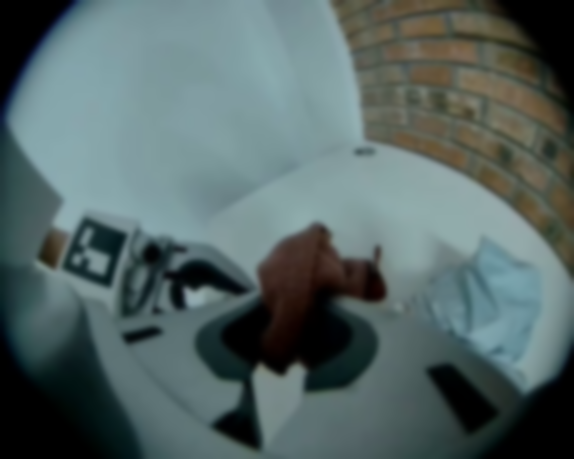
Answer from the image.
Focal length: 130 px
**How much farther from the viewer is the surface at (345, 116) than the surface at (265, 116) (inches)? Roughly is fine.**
2 inches

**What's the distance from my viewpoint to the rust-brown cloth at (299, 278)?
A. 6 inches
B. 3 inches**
B

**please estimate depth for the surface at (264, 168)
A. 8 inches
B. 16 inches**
B

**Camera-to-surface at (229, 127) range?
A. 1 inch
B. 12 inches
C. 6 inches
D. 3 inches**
B

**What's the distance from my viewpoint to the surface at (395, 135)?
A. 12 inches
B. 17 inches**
A

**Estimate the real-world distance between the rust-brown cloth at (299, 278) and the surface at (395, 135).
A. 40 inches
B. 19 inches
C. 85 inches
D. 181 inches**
B

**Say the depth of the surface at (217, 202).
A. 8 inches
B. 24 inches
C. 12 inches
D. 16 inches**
D

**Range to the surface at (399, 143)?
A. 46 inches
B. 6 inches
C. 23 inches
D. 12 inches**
D

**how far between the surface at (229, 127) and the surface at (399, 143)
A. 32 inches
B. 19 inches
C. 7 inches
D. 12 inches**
B

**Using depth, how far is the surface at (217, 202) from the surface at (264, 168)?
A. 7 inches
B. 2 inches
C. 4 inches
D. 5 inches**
A

